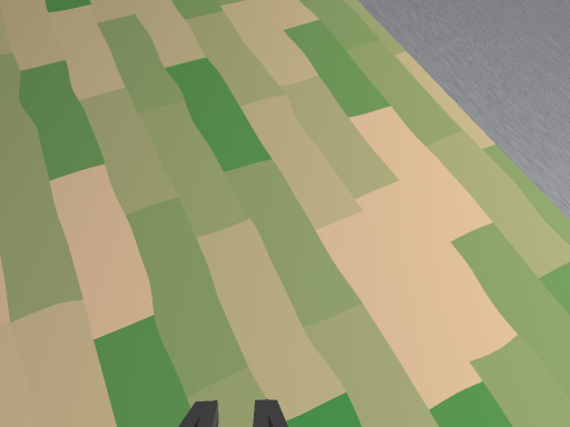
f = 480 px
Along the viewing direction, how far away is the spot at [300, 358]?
224mm

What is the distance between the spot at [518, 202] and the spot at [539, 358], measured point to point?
92mm

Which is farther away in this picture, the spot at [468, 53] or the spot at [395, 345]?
The spot at [468, 53]

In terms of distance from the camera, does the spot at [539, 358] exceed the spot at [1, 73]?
Nope

